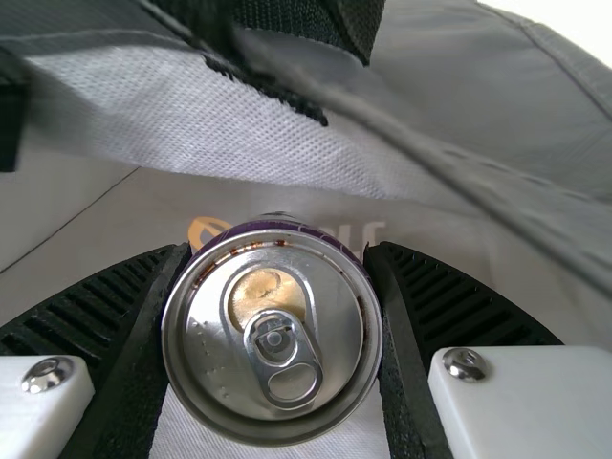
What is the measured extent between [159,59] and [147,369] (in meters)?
0.068

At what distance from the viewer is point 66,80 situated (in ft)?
0.267

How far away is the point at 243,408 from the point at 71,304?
0.047 meters

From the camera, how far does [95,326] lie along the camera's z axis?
79 millimetres

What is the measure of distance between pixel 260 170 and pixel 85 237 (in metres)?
0.184

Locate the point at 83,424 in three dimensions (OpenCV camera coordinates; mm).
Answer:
(-37, 32, 61)

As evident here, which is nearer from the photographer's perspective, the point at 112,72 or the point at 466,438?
the point at 466,438

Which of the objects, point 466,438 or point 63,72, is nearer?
point 466,438

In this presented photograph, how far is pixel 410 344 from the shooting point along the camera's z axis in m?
0.076

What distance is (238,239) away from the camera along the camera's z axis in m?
0.093

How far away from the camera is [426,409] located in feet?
0.209

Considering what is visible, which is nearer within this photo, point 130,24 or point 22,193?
point 130,24

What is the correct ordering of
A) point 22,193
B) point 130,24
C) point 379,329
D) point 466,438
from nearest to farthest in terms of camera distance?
1. point 466,438
2. point 130,24
3. point 379,329
4. point 22,193

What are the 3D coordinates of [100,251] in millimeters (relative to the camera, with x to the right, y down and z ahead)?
(-129, 14, 234)

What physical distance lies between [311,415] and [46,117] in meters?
0.096

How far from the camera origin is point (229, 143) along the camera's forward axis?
3.78 inches

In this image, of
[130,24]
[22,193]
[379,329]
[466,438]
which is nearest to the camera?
[466,438]

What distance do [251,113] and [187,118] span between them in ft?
0.053

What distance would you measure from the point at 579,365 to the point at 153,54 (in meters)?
0.100

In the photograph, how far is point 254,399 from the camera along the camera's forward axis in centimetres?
9.3

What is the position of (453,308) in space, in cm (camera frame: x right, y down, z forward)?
(3.3, 1.8, 8.4)

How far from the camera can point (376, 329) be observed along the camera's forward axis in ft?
0.313

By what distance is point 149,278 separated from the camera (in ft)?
0.317
